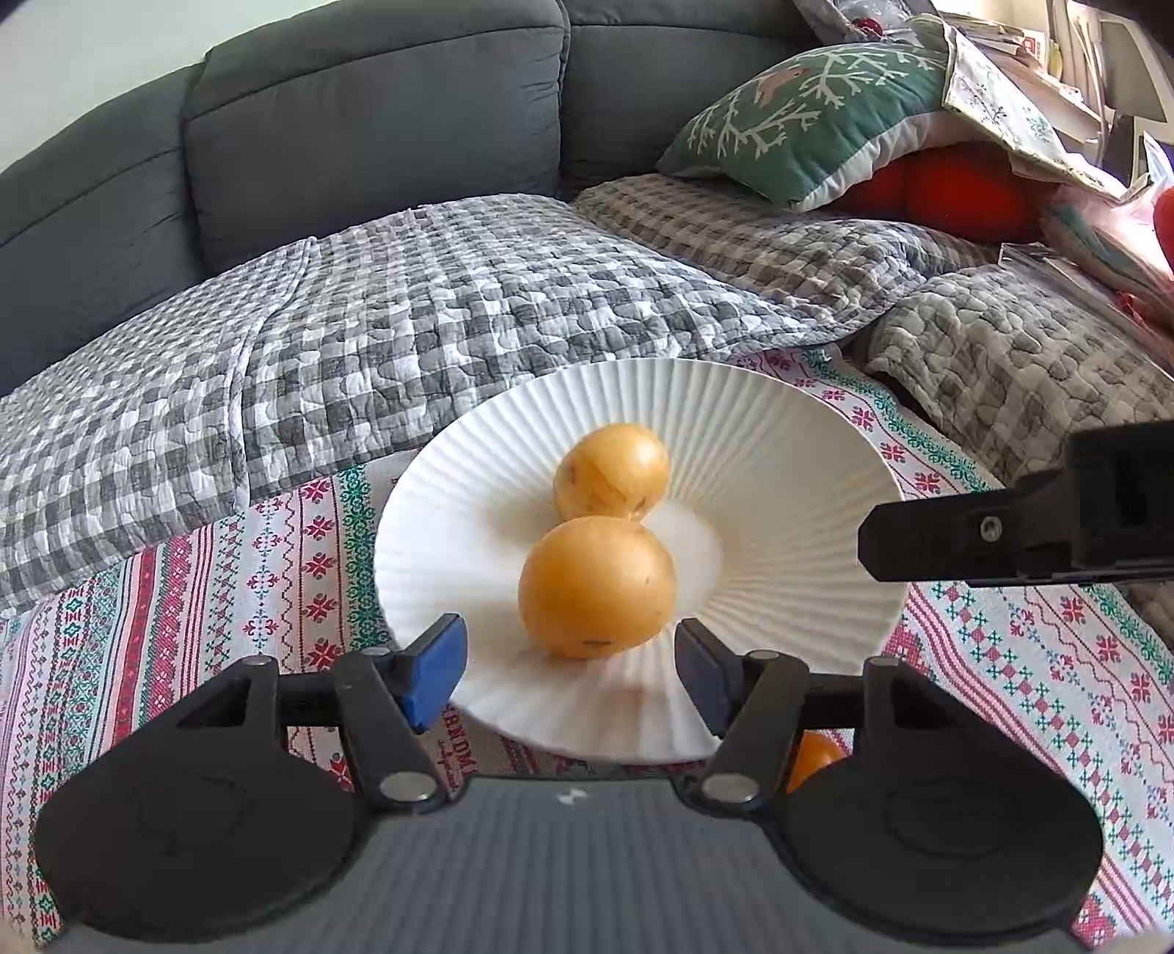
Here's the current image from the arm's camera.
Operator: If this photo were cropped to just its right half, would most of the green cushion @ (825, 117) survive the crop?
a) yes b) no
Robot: a
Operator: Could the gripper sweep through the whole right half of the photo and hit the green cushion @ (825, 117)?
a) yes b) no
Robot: a
